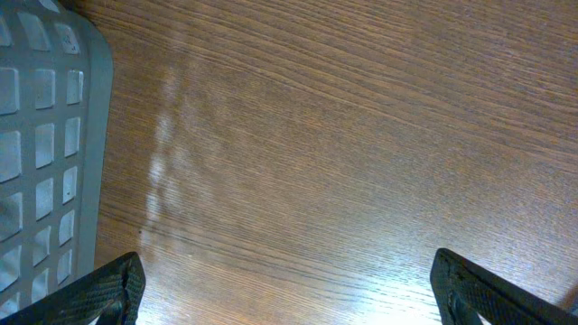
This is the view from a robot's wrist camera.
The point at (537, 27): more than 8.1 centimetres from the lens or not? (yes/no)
Yes
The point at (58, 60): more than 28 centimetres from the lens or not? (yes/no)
No
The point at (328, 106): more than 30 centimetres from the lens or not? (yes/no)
No
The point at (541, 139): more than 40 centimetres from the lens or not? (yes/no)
No
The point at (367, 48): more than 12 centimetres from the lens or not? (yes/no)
Yes
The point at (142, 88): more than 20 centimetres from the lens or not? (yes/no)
Yes
